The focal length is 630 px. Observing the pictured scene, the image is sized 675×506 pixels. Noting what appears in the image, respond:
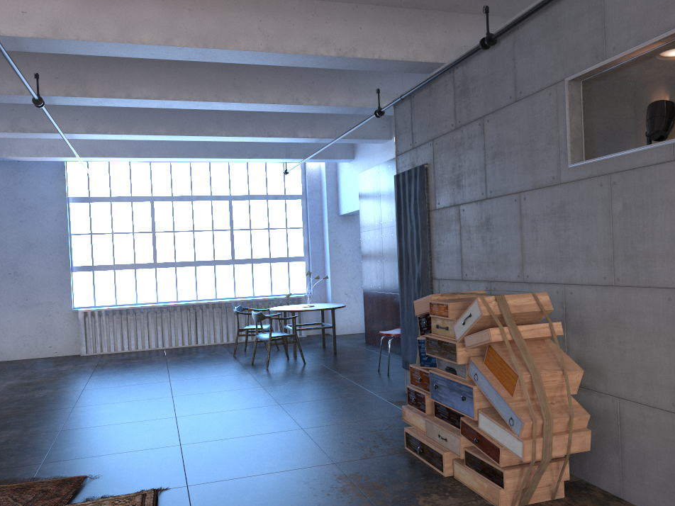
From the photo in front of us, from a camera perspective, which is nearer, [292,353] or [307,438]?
[307,438]

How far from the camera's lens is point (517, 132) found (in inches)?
189

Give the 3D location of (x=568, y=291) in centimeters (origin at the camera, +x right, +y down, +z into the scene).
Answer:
(159, 27, 426)

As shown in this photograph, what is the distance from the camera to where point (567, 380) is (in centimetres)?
371

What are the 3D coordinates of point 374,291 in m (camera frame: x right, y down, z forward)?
(0.65, 0.69, 11.13)

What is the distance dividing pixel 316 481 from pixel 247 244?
903 cm

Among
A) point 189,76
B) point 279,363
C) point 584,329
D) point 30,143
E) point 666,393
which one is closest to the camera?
point 666,393

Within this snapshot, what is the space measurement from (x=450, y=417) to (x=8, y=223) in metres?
10.1

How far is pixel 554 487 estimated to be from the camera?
387 cm

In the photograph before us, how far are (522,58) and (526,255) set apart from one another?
4.86 ft

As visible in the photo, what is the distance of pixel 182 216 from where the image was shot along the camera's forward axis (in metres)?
12.8

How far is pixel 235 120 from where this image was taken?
30.9ft

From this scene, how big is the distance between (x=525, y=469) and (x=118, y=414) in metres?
4.75

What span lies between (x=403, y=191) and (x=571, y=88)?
2895 mm

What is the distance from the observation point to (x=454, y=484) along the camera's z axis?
423cm

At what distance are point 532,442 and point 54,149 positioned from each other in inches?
374

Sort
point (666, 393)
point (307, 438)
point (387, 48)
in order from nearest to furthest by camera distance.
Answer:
point (666, 393) < point (307, 438) < point (387, 48)

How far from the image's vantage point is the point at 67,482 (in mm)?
4623

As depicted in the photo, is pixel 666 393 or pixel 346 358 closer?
pixel 666 393

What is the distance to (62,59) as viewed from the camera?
6.94 metres

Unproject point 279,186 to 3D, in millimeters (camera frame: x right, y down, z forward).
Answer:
(-1216, -1395, 13341)

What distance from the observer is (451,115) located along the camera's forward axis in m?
5.84

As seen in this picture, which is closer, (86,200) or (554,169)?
(554,169)
